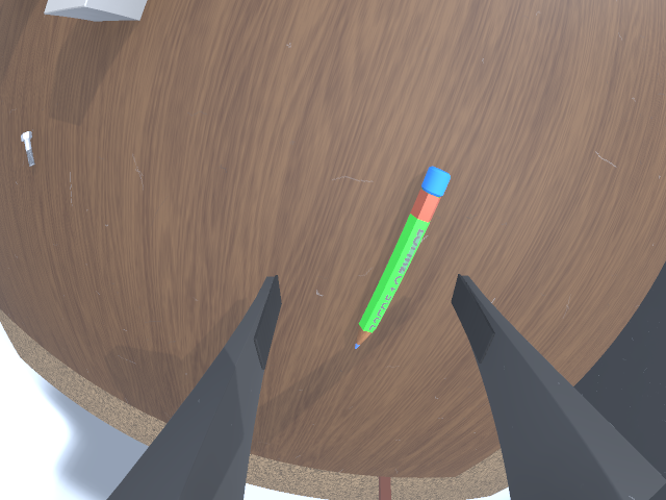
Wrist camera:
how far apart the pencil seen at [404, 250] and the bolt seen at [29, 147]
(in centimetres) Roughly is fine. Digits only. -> 25
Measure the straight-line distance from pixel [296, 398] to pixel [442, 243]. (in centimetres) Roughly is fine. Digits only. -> 15
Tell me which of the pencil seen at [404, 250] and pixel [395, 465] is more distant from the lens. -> pixel [395, 465]
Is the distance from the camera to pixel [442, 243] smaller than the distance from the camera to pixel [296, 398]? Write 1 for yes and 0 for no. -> 1
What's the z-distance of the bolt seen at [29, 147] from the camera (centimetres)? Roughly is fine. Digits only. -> 10
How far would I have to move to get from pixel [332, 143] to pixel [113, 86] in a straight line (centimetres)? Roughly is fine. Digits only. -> 12
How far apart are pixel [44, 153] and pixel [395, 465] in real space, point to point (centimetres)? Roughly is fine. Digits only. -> 41
